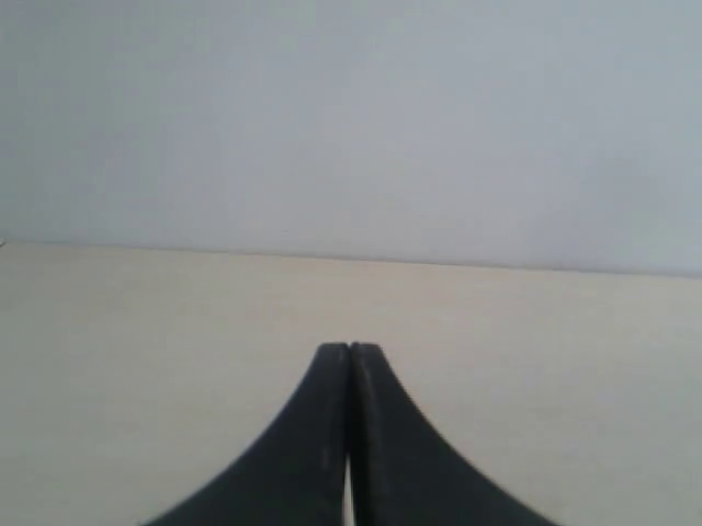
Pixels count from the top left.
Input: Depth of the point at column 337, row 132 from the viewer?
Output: roughly 65.4 centimetres
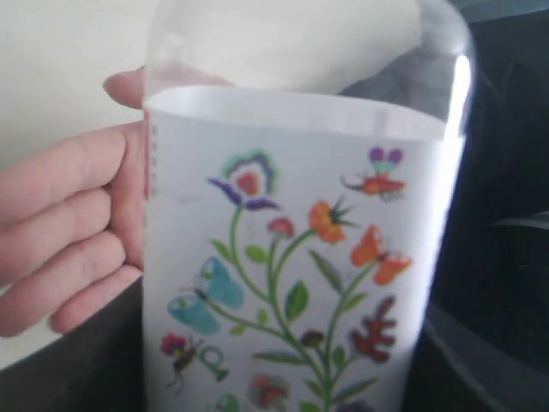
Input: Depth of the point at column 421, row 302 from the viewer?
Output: roughly 7.6 centimetres
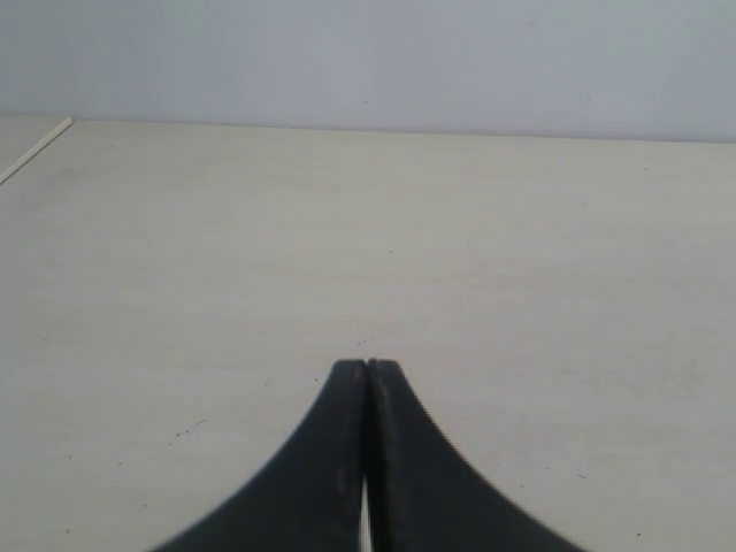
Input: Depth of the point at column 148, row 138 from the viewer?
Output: roughly 65.2 centimetres
